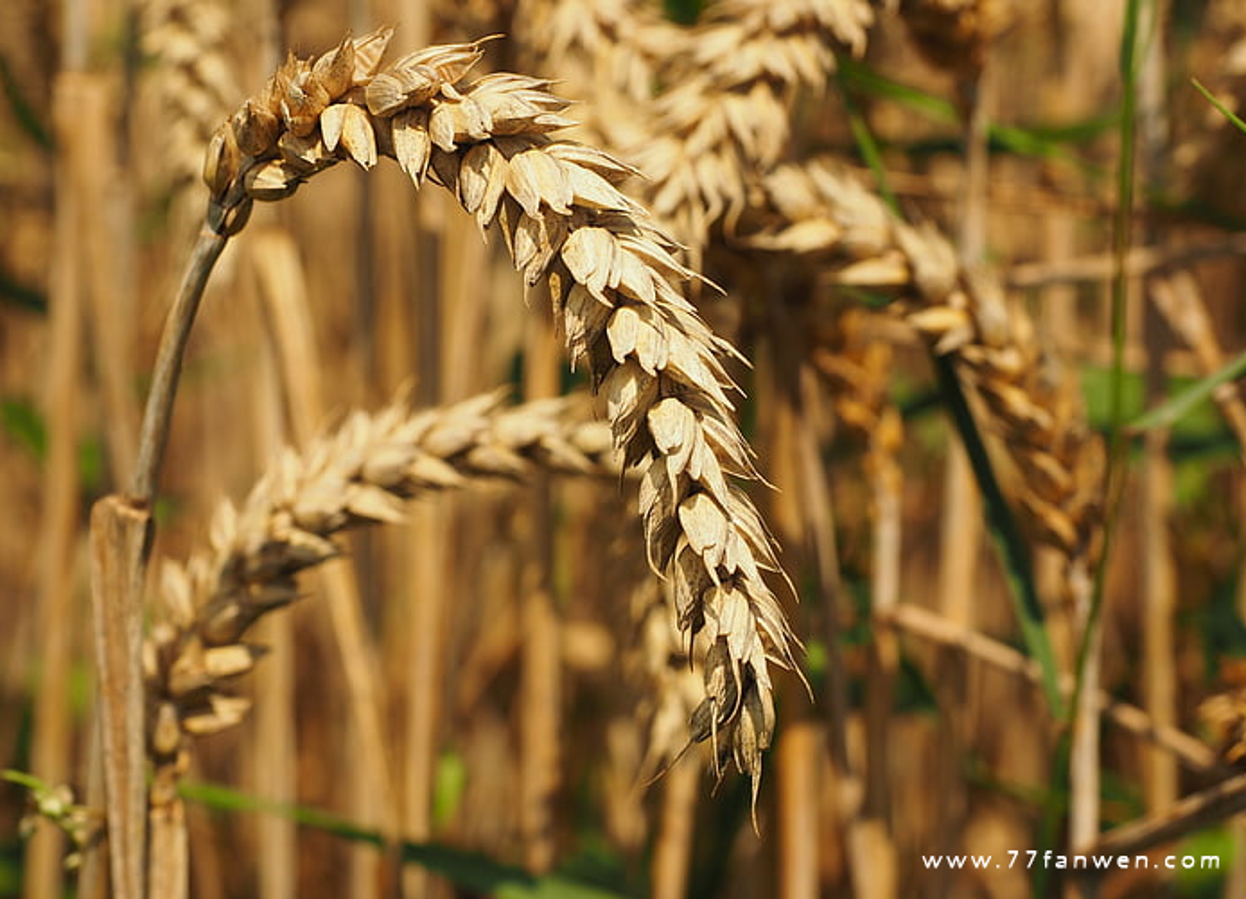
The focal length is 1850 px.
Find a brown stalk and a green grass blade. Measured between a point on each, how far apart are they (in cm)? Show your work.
Brown stalk: at (334, 580), depth ≈ 27.8 cm
Green grass blade: at (984, 469), depth ≈ 24.4 cm
Offset in the image plane ≈ 9.3 cm
Depth offset = 27.8 − 24.4 = 3.4 cm
Distance = √(offset in the image plane² + depth offset²) = √(9.3² + 3.4²) = 9.9 cm
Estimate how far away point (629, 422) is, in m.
0.18
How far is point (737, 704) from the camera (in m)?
0.18
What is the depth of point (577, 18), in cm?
25.2
